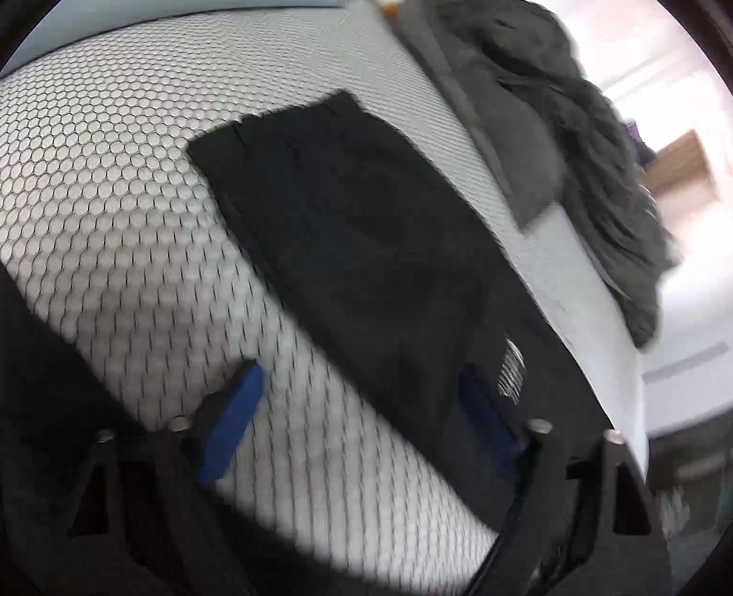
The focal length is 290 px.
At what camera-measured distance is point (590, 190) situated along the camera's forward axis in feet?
1.670

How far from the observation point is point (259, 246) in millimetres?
131

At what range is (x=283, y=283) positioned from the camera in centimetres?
13.4

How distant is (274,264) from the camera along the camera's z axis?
0.133 meters

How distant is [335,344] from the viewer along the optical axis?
0.140m

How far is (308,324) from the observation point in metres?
0.137

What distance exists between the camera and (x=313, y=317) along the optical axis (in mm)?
138

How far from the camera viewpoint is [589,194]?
1.682 ft
